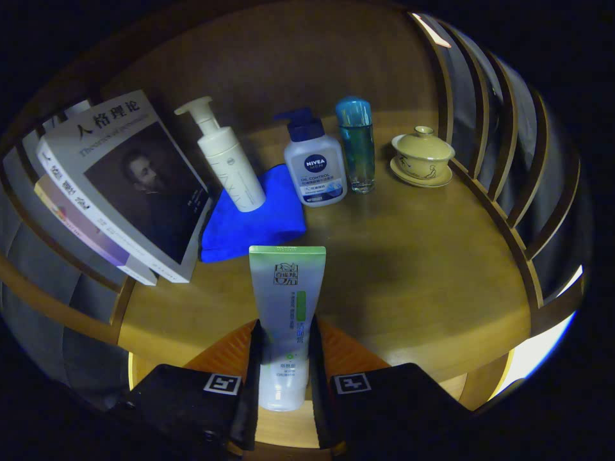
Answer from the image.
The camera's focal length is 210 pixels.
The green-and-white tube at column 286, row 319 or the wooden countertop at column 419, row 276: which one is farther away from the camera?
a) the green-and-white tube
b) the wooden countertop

b)

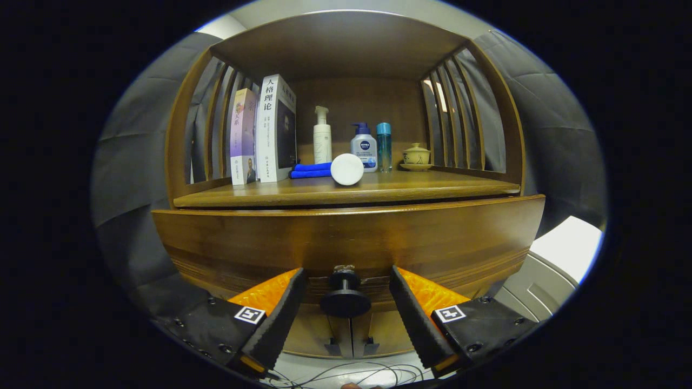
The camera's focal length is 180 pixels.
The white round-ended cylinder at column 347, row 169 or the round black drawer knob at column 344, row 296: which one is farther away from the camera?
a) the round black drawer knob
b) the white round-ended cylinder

b)

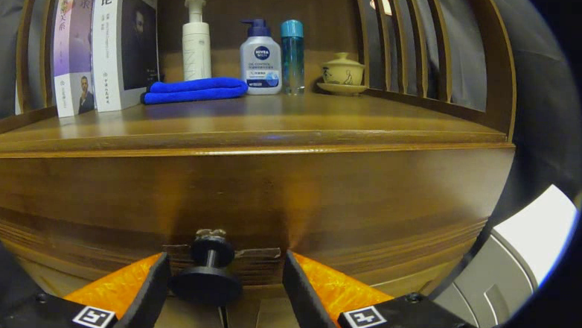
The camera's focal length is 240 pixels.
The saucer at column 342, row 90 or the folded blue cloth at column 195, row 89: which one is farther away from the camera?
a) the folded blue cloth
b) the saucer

b)

